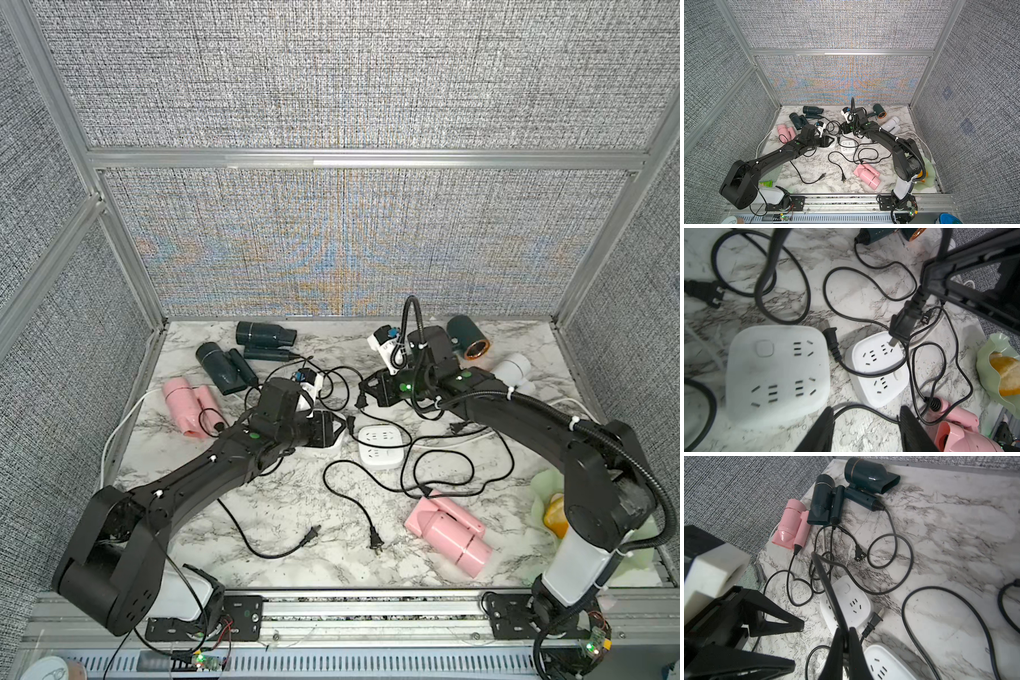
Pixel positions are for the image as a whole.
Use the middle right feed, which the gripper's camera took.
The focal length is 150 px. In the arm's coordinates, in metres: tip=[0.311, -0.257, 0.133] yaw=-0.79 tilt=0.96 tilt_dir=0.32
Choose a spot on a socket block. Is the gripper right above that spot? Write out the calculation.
Socket block: at (882, 395)
Going straight down, the gripper lands at: (823, 402)
Gap right in the image ≈ 0.085 m
Gap up in the image ≈ 0.005 m
Image right, in the arm's axes = (cos(yaw), sin(yaw)) = (cos(-0.79), sin(-0.79)) = (0.704, -0.710)
Image up, in the arm's axes = (-sin(yaw), cos(yaw)) = (0.710, 0.704)
Move = gap right × image right + gap up × image up = 0.085 × (0.704, -0.710) + 0.005 × (0.710, 0.704) = (0.063, -0.057) m
New position = tip + move = (0.311, -0.257) + (0.063, -0.057) = (0.374, -0.314) m
Length of the move = √(0.063² + (-0.057)²) = 0.085 m
Lined up (within 0.02 m)? 0.085 ≥ 0.02, so no
